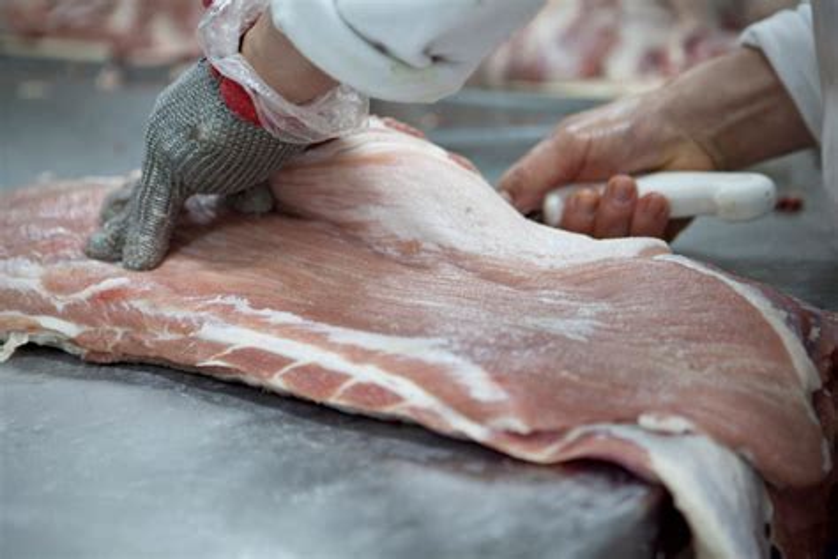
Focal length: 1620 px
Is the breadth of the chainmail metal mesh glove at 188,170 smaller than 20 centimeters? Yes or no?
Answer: Yes
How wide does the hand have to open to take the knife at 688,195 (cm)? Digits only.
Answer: 3.0
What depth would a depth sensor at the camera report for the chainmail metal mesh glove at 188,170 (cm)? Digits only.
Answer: 96.7
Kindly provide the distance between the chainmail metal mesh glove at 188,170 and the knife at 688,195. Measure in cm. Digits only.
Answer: 34.4
